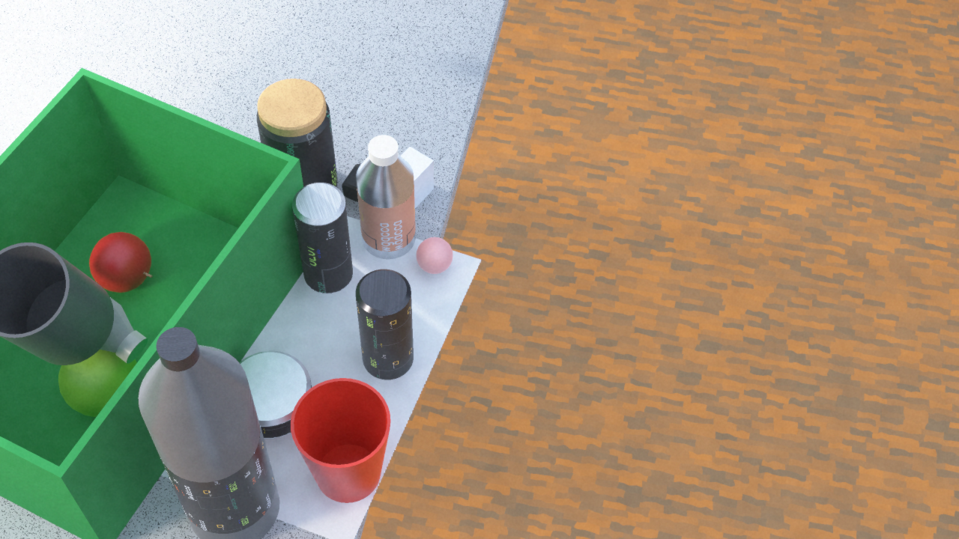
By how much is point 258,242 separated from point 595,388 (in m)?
1.17

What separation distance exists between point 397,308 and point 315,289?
0.611 ft

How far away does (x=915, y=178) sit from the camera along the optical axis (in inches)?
100.57

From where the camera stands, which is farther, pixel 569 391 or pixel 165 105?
pixel 569 391

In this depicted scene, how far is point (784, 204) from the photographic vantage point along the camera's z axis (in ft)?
8.23

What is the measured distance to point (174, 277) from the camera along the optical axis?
133.4cm

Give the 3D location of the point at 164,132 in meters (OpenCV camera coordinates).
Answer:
(-0.327, -0.143, 1.283)

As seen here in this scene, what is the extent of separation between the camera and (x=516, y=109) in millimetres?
2630

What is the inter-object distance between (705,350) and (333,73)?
1078 millimetres

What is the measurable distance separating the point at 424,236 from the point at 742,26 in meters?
1.63

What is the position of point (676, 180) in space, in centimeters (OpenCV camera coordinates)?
(40.5, -18.4, 253.6)

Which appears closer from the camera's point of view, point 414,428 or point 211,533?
point 211,533

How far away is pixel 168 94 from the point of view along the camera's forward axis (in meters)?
1.48

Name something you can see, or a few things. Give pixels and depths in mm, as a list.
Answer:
- cup (342, 436): 1217 mm
- jar (299, 127): 1276 mm

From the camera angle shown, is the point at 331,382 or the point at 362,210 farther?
the point at 362,210

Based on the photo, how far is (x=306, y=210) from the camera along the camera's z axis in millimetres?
1225

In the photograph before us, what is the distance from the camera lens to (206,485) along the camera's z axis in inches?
41.17

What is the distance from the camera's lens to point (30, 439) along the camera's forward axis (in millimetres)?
1224
